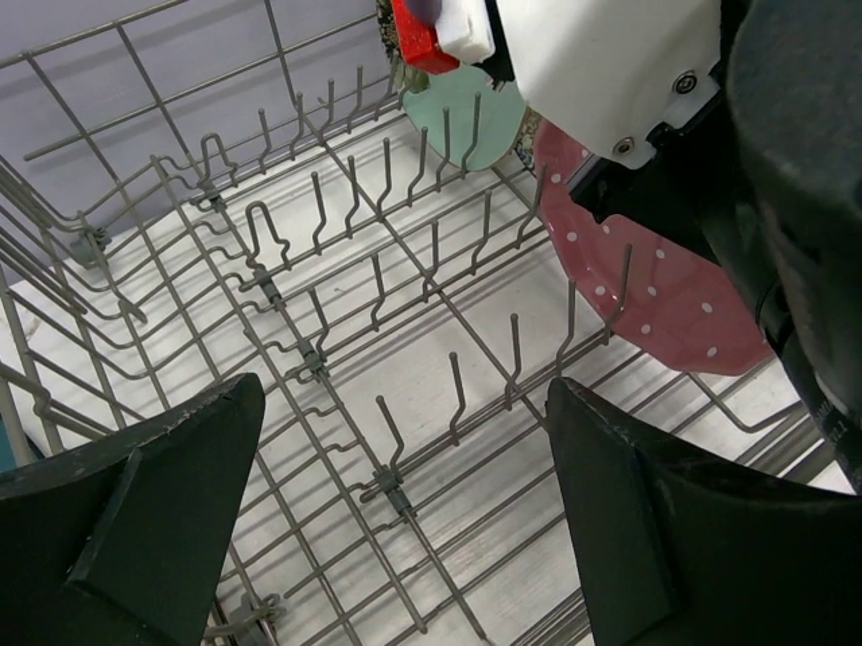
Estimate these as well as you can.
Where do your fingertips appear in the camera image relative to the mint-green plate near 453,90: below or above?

below

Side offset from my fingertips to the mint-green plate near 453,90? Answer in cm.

right: 2.9 cm

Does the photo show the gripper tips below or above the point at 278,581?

above

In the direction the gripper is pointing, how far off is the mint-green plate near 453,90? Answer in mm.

337 mm

